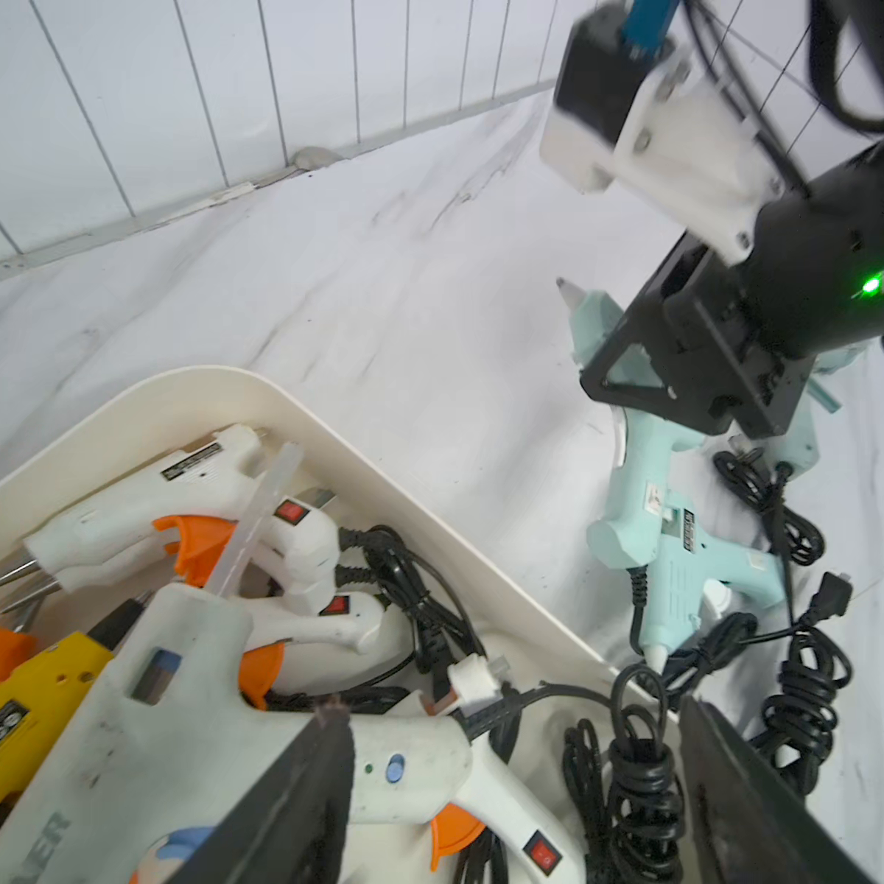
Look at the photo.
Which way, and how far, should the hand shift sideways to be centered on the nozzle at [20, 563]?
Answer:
Estimate: 8.2 in left.
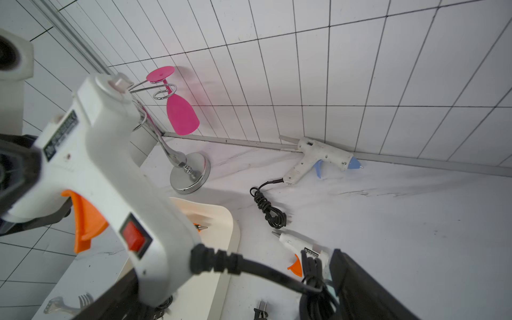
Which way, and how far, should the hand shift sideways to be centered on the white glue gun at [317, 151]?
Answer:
Estimate: 7.0 in right.
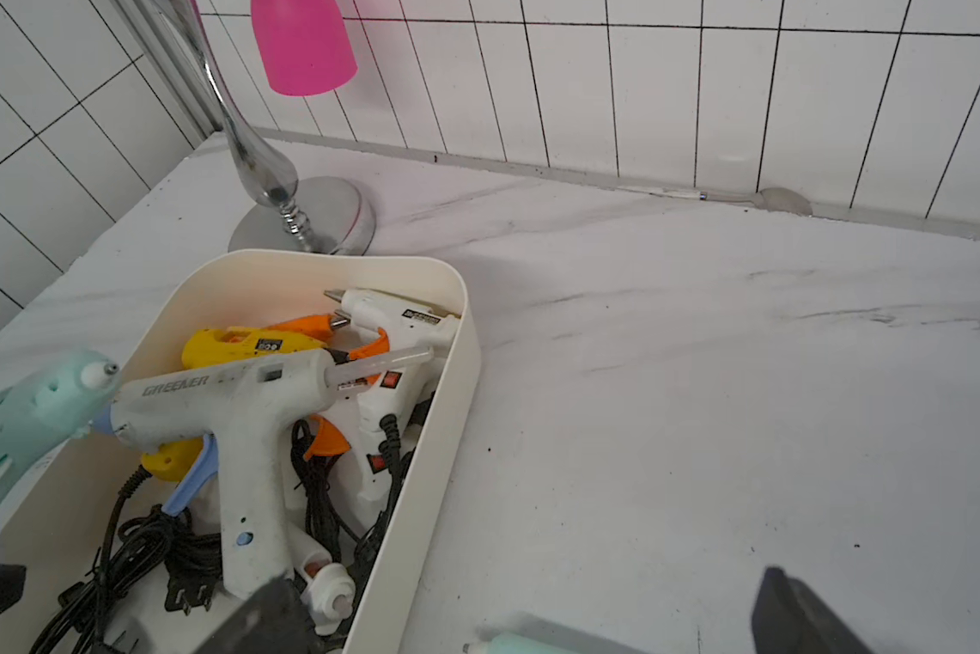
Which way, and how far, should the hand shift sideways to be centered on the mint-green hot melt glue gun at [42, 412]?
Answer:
Estimate: 8.5 in left.
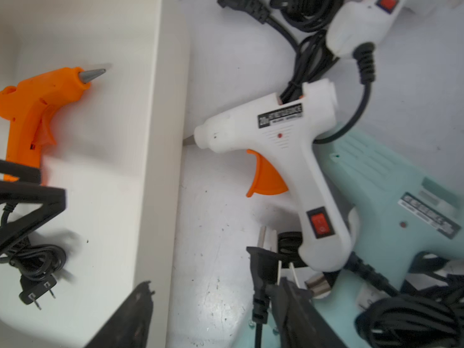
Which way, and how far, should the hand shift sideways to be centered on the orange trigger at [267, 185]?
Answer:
Estimate: 1.4 in right.
